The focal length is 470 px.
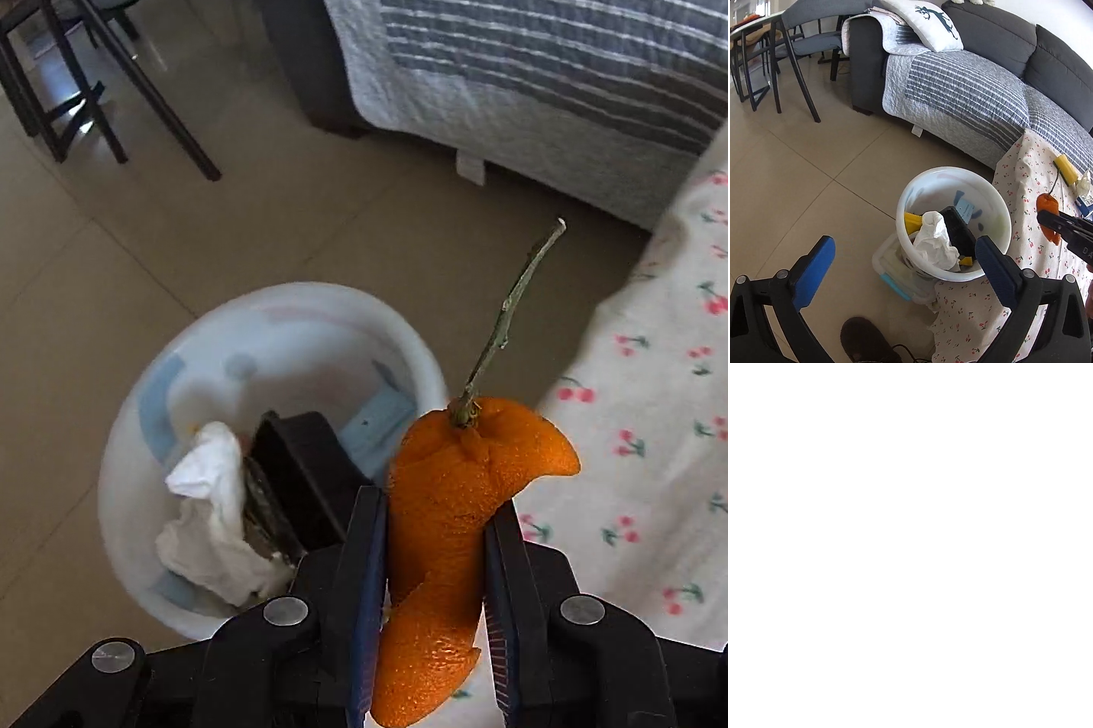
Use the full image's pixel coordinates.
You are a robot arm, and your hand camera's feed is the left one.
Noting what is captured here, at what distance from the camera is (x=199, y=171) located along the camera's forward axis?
97.1 cm

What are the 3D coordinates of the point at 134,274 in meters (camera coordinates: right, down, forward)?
(-0.380, -0.143, 0.860)

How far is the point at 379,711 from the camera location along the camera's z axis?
4.12 inches

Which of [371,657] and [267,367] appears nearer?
[371,657]

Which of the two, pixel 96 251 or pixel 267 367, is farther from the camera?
pixel 96 251

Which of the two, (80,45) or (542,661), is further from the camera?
(80,45)

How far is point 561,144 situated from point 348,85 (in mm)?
369

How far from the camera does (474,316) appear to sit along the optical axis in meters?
0.612

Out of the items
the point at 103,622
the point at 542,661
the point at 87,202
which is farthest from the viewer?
the point at 87,202

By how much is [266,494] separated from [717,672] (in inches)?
9.70

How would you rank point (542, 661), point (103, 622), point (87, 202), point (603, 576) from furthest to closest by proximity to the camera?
point (87, 202) > point (103, 622) > point (603, 576) > point (542, 661)

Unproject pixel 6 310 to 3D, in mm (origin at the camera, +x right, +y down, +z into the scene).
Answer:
(-719, -99, 947)

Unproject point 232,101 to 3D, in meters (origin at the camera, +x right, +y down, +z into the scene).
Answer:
(-0.301, -0.564, 1.103)

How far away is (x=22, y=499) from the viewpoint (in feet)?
2.235

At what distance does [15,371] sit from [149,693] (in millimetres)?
958

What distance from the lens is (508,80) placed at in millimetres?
485

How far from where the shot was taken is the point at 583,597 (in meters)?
0.077

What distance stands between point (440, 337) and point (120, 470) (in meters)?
0.411

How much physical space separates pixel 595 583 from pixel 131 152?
126.2 cm

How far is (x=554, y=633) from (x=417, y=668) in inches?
1.60

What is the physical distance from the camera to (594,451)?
0.185 metres

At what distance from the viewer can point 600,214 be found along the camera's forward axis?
0.623 meters

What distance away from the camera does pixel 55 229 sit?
3.434 ft
